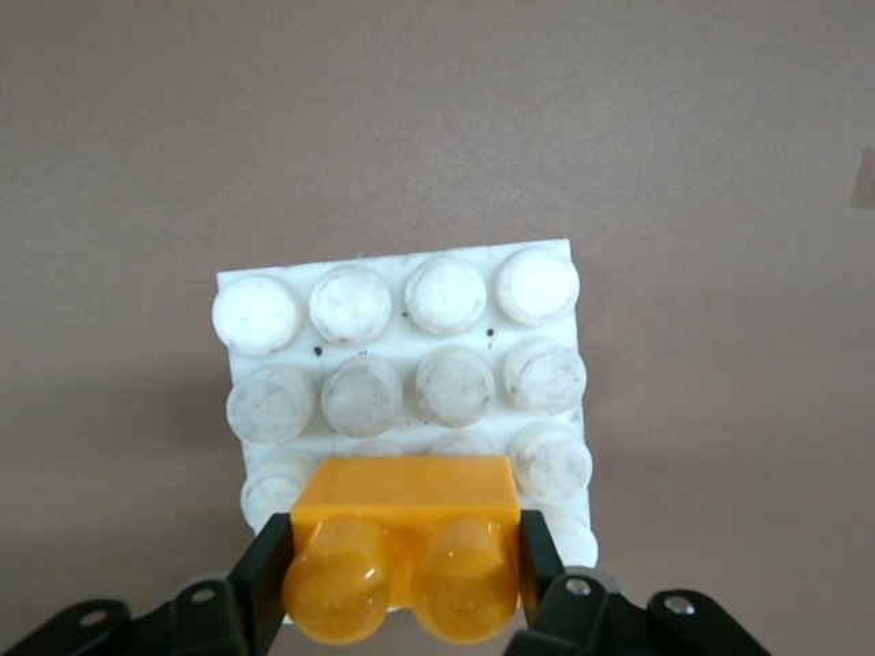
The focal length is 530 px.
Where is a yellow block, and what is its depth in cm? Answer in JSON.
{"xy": [414, 532], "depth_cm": 14.2}
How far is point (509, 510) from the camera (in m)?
0.142
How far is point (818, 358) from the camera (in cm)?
20.8
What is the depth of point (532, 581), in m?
0.125
